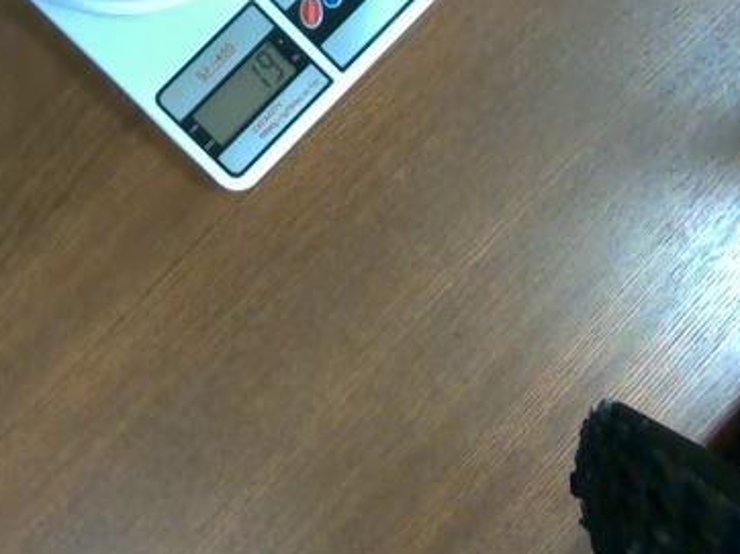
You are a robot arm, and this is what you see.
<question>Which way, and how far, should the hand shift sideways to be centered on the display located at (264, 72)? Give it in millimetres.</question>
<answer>8 mm left</answer>
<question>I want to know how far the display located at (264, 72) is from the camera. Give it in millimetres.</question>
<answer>about 318 mm</answer>
